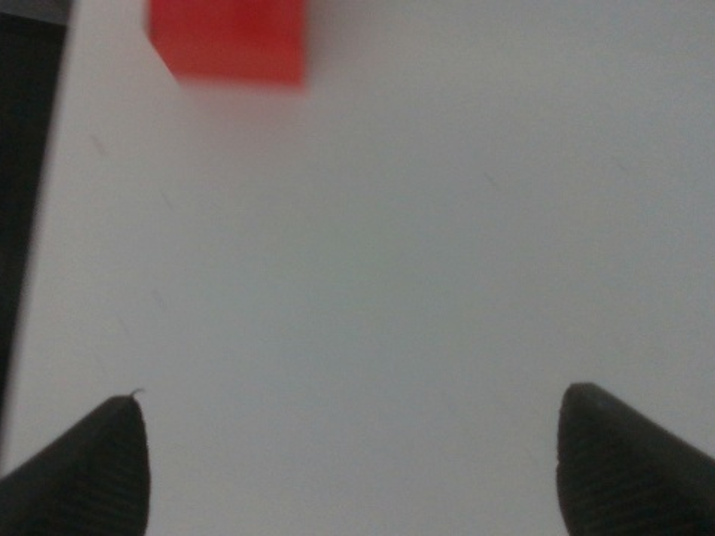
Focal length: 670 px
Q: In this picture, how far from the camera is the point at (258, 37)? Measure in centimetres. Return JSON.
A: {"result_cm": 22.4}
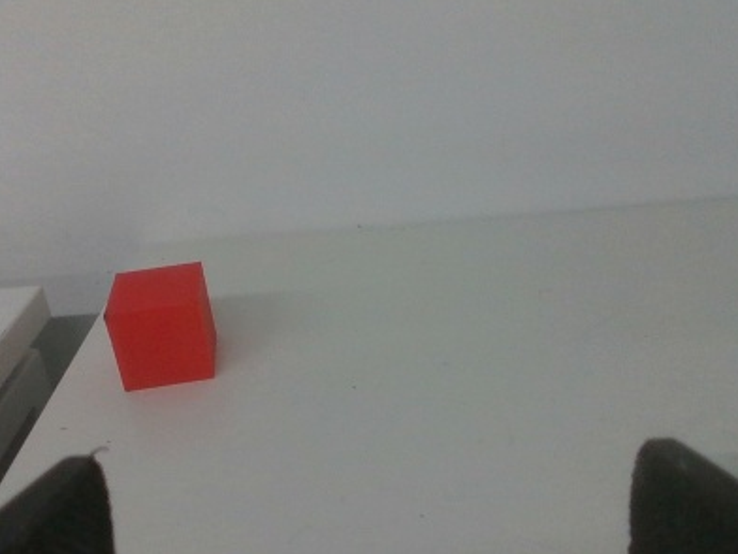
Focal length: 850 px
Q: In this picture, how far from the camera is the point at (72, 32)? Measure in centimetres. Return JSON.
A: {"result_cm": 58.8}
